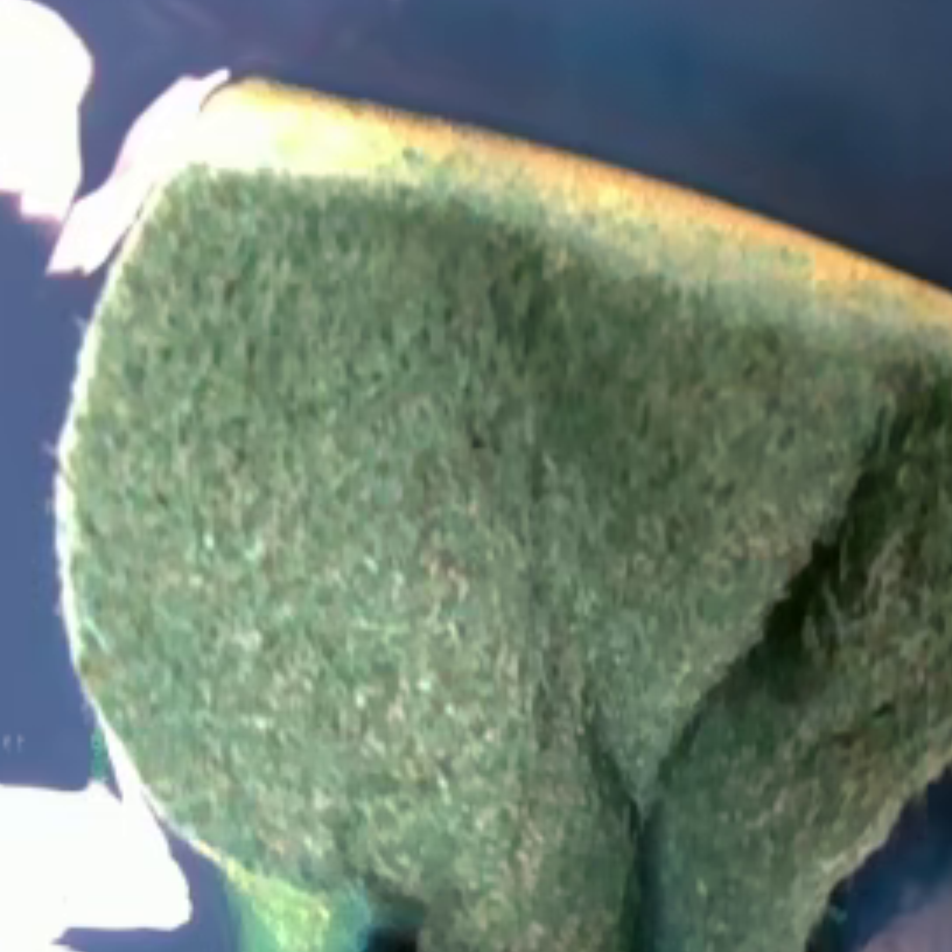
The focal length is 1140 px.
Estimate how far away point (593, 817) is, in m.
0.084
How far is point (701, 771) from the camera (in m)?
0.083
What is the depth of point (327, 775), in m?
0.085
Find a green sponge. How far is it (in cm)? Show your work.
Pixel: (593, 610)
Edges: (120, 237), (879, 845)
Size in the image = sqrt((879 - 120)^2 + (845 - 237)^2) = 972 px
Actual size ≈ 6.9 cm
Depth = focal length * actual size / size in the image = 1140 * 6.9 / 972 = 8.1 cm
